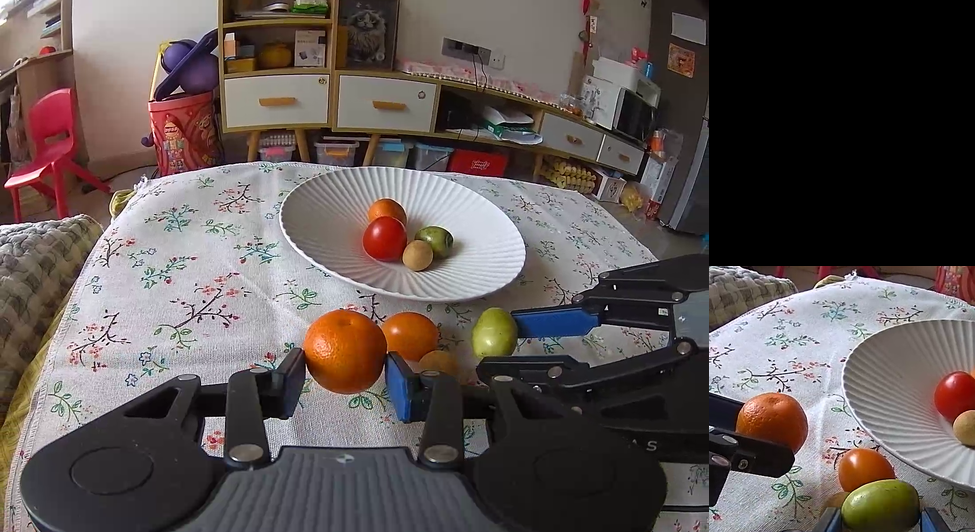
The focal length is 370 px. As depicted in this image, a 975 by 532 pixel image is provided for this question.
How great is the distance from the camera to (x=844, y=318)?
0.408 meters

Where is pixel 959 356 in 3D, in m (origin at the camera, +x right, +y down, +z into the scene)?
(0.101, -0.038, 0.306)

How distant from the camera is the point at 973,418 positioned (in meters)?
0.230

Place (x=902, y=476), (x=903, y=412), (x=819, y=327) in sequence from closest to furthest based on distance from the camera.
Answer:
(x=902, y=476) < (x=903, y=412) < (x=819, y=327)

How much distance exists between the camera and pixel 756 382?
0.314 meters

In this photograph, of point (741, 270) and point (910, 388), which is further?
point (741, 270)

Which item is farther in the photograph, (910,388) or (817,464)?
(910,388)

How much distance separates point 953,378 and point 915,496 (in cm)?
13.4

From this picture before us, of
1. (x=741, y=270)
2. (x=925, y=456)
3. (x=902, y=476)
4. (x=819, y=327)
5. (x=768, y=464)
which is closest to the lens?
(x=768, y=464)

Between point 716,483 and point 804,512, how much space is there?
0.093m

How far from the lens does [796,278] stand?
5.137ft

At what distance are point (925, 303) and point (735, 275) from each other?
10.12 inches

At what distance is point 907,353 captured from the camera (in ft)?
0.977

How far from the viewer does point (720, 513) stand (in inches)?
8.06

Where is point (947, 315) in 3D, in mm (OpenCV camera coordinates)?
(121, -98, 407)

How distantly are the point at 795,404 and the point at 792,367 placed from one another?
0.436 feet

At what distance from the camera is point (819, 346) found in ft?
1.189

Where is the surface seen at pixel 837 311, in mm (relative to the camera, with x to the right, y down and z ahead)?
(-6, -101, 417)

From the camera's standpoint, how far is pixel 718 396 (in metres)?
0.200

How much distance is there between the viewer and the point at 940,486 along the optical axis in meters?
0.217

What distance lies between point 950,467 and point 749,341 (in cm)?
25.5

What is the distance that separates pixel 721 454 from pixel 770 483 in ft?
0.289
